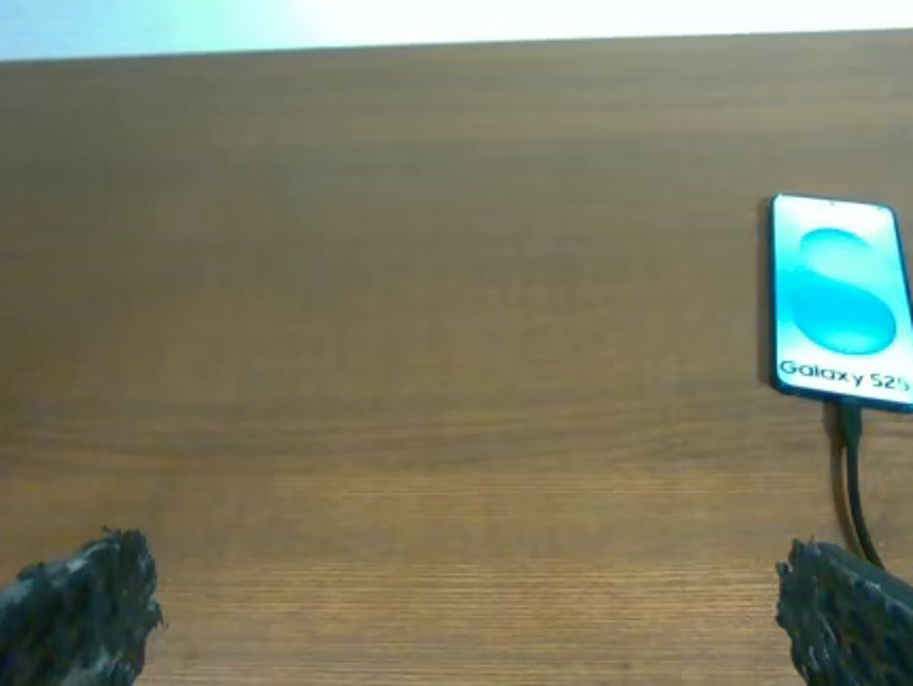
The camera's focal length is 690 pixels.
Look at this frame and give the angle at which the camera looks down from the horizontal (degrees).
51°
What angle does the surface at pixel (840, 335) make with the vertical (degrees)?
88°
